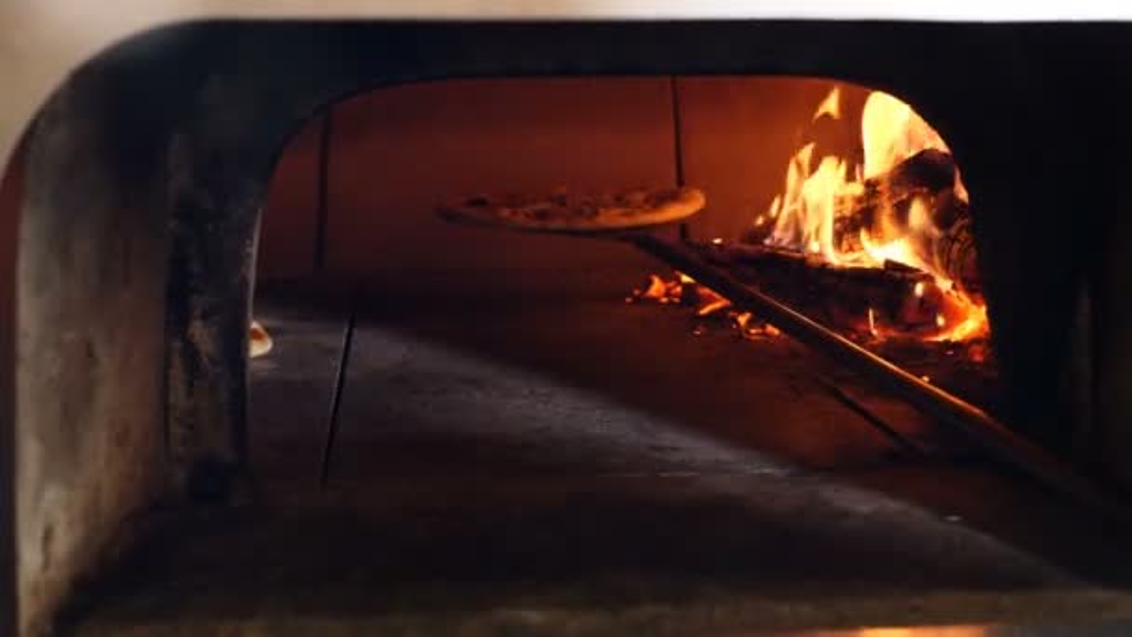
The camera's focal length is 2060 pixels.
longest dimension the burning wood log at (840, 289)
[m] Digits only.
0.32
